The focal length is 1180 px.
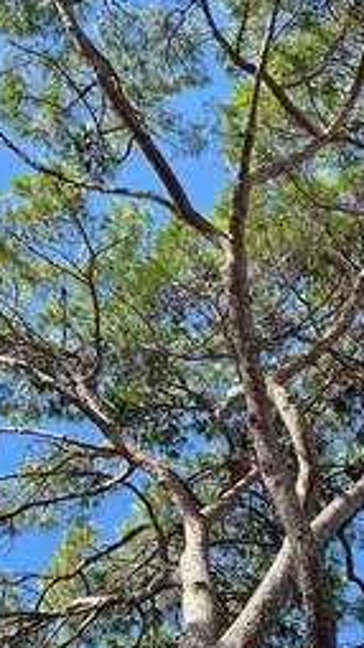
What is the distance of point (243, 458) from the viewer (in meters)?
7.70

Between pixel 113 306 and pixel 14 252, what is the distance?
75cm

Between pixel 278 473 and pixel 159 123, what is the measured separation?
3.01 m

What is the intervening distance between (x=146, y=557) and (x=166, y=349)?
1.41 metres

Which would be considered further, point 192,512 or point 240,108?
point 240,108

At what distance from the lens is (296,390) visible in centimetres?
842

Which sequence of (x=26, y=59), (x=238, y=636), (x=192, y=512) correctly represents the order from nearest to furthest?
1. (x=238, y=636)
2. (x=192, y=512)
3. (x=26, y=59)

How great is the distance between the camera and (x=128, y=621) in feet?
26.4

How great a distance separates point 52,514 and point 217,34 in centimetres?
364

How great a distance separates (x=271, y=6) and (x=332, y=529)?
3134 mm

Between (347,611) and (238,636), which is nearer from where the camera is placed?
(238,636)

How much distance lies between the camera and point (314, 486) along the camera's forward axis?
6.00 meters

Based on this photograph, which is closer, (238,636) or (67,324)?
(238,636)

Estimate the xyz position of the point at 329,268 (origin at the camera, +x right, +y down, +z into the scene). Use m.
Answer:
(0.97, -0.37, 7.81)

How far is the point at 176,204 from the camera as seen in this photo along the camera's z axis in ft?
20.4

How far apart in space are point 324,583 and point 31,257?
3.89 meters

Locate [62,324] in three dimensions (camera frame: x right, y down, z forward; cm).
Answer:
(-80, 0, 790)

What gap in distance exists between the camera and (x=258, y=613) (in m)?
5.07

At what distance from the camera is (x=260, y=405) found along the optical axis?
533 cm

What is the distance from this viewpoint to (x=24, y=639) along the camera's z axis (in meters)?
7.07

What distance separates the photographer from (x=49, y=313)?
7997mm

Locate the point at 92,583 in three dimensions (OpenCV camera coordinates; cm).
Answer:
(-63, 185, 833)

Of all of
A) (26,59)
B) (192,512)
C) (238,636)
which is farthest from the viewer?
(26,59)
